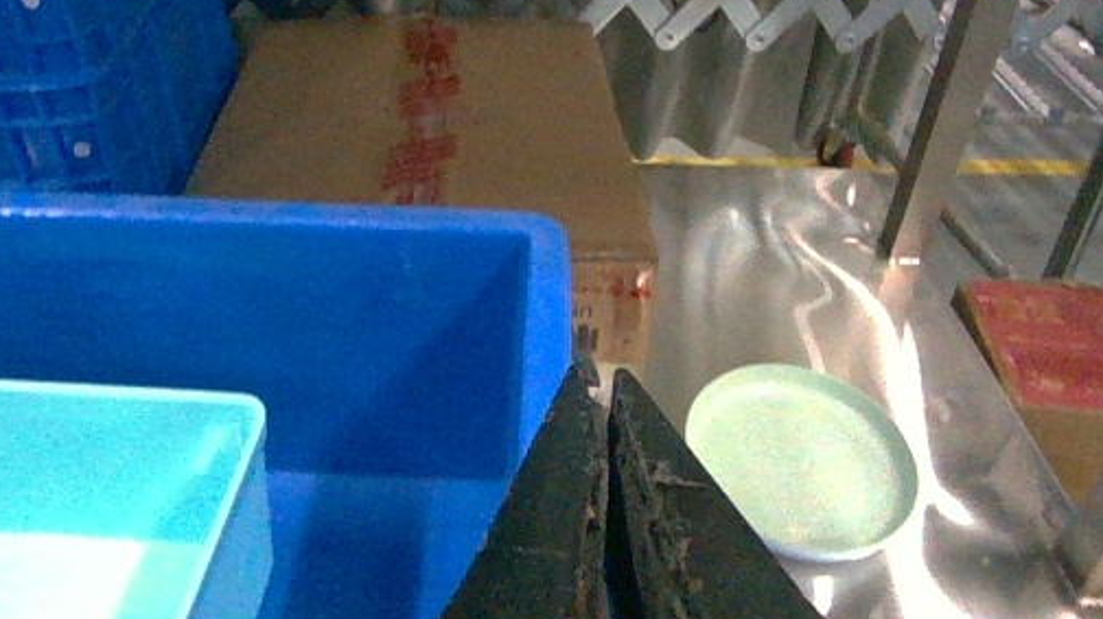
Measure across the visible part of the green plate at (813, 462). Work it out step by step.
Real span: about 18.1 cm
Edge pixels: (738, 370), (880, 545)
Span in the image = sqrt((880 - 738)^2 + (545 - 370)^2) = 225 px
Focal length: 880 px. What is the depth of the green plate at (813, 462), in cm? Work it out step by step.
Distance from the camera = focal length * real span / span in the image = 880 * 18.1 / 225 = 70.8 cm
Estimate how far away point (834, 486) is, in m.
0.70
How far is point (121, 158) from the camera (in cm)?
61.5
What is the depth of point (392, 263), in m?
0.40
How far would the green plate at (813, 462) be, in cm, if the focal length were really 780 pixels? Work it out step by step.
Distance from the camera = focal length * real span / span in the image = 780 * 18.1 / 225 = 62.7 cm
